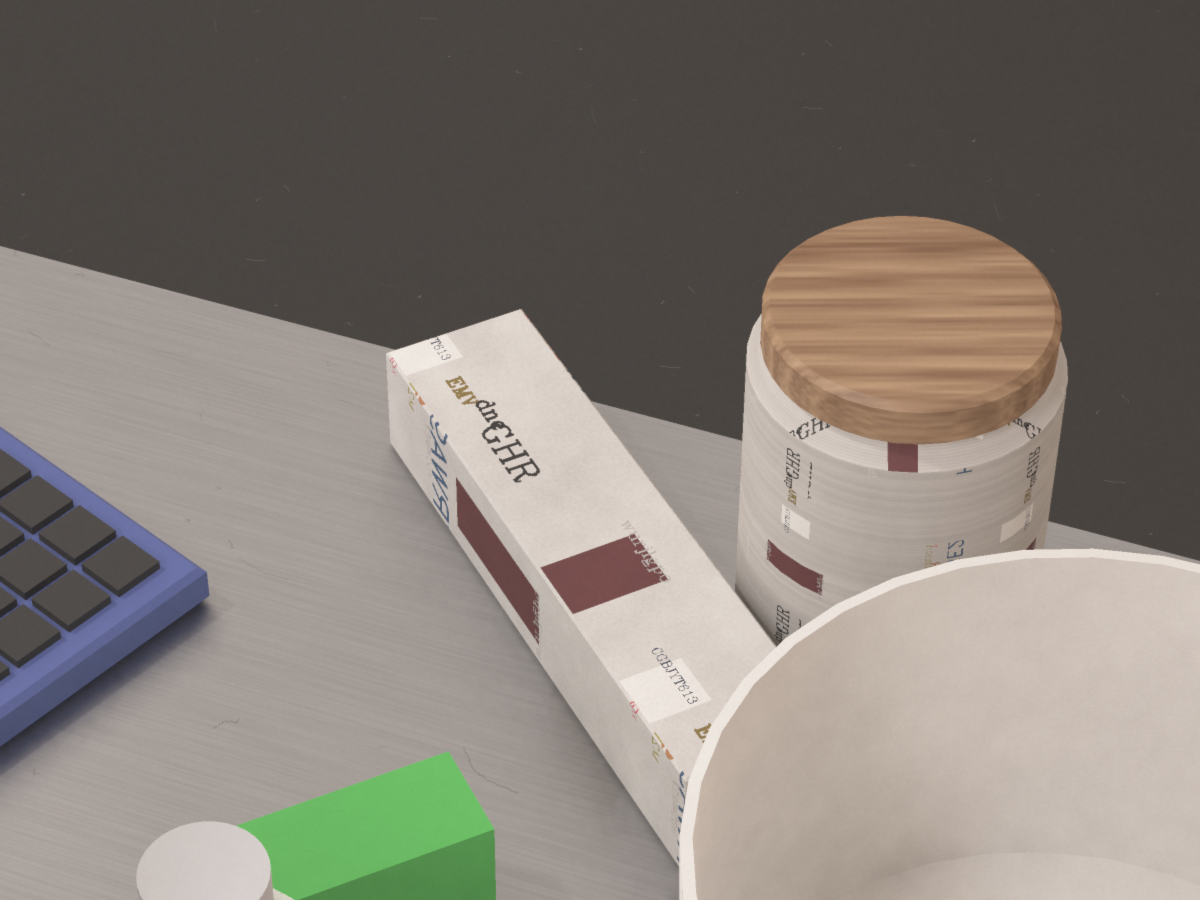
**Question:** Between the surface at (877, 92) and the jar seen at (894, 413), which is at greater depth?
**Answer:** the surface at (877, 92)

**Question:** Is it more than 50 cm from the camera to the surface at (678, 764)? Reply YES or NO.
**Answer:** YES

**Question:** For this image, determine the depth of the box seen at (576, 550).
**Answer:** about 92.4 cm

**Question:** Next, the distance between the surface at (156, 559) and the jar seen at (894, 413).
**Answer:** about 23.5 cm

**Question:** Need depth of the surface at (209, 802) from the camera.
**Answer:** about 90.6 cm

